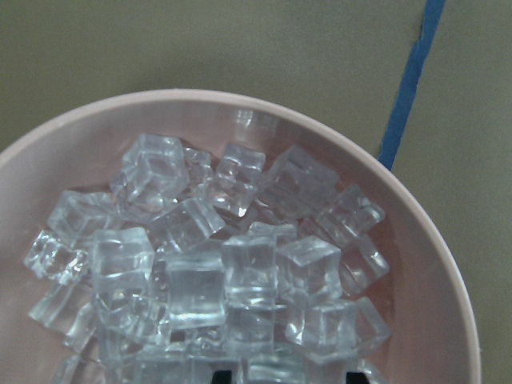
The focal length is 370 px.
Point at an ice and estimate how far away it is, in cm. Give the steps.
Pixel: (308, 262)
Opposite edges: (308, 237), (311, 305)
Apparent size = √((311 − 308)² + (305 − 237)²) = 68 px
Real size ≈ 2.9 cm
Depth = focal length × real size / apparent size = 370 × 2.9 / 68 = 15.8 cm
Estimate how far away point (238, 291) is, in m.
0.159
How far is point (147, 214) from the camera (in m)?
0.171
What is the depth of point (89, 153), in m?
0.152
